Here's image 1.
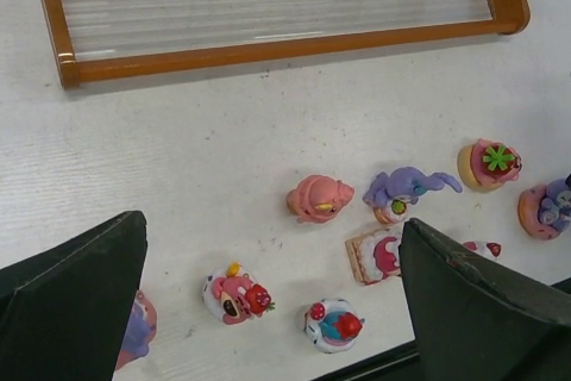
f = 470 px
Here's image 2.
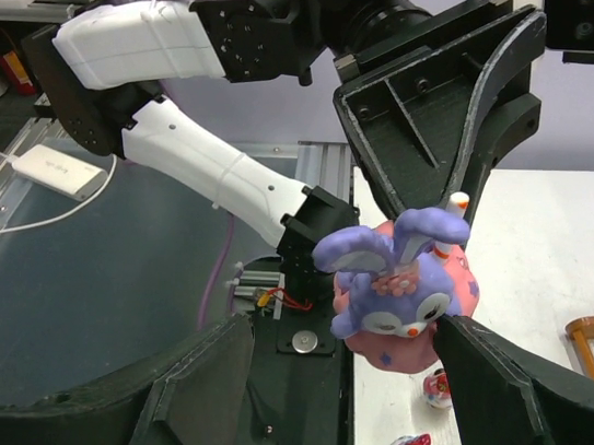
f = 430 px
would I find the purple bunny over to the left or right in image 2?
right
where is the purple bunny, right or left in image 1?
right
